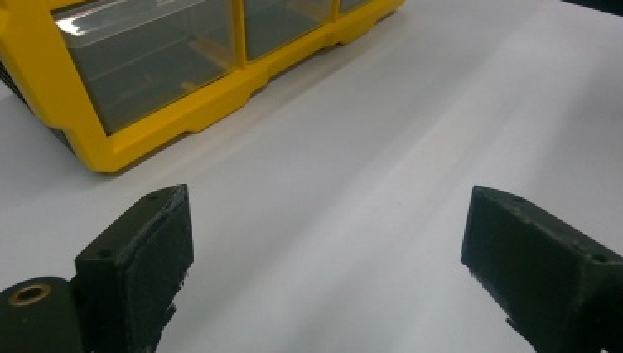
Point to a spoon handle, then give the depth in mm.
I can't tell, because I don't see any spoon handle.
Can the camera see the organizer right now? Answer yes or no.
Yes.
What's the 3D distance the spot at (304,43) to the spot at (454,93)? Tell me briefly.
Somewhere around 144mm.
